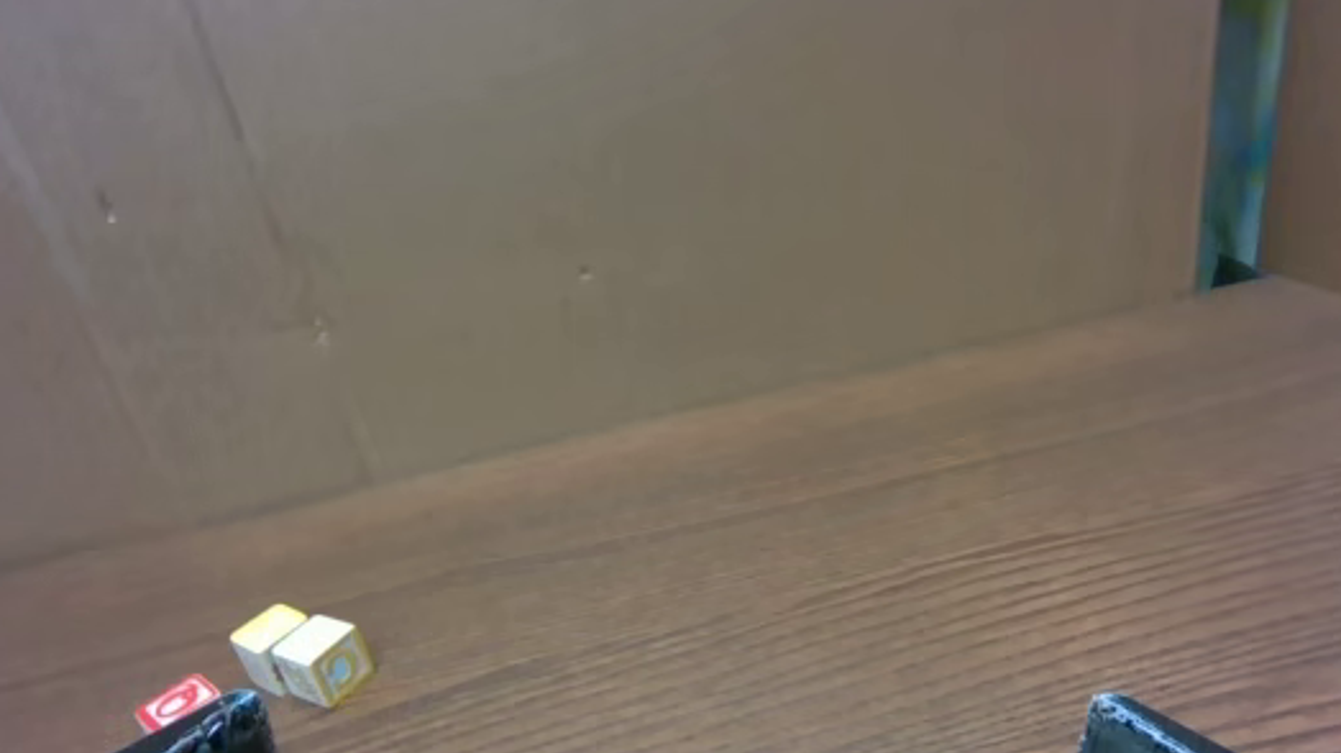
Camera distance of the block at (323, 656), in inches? 15.6 inches.
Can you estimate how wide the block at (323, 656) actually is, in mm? 43 millimeters.
